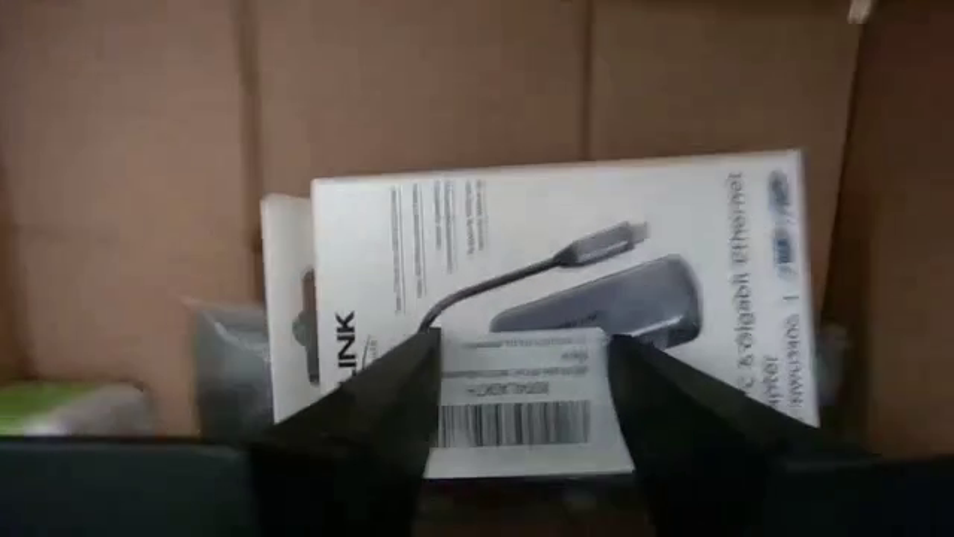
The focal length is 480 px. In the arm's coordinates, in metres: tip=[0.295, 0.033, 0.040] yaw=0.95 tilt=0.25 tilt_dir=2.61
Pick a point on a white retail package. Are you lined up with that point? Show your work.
White retail package: at (598, 269)
Spot straight below the gripper: (524, 354)
Offset right in the picture ≈ 0.017 m
Offset up in the picture ≈ 0.019 m
Picture right, in the arm's axes = (cos(yaw), sin(yaw)) = (cos(0.95), sin(0.95)) = (0.582, 0.813)
Picture up, in the arm's axes = (-sin(yaw), cos(yaw)) = (-0.813, 0.582)
Move = offset right × picture right + offset up × picture up = 0.017 × (0.582, 0.813) + 0.019 × (-0.813, 0.582) = (-0.006, 0.025) m
Goal = tip + move = (0.295, 0.033) + (-0.006, 0.025) = (0.289, 0.058) m
Length of the move = √((-0.006)² + 0.025²) = 0.026 m
Lined up (within 0.02 m)? 0.026 ≥ 0.02, so no
